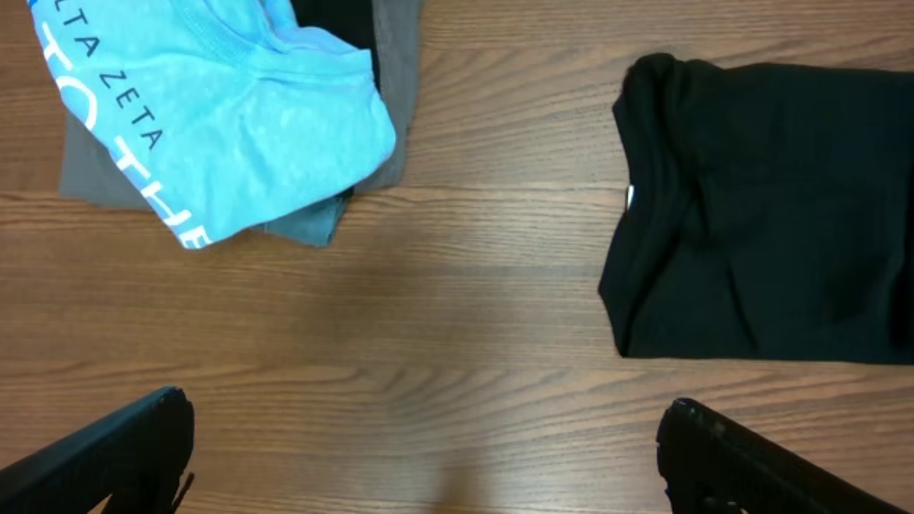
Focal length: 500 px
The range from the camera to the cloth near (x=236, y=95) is 13 inches.
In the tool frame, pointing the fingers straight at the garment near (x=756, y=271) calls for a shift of 11 inches right and 5 inches down.
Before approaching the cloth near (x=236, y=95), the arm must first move 5 inches left and 1 inch up.
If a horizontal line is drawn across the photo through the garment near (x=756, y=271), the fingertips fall below it.
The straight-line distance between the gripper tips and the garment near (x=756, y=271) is 16 inches.
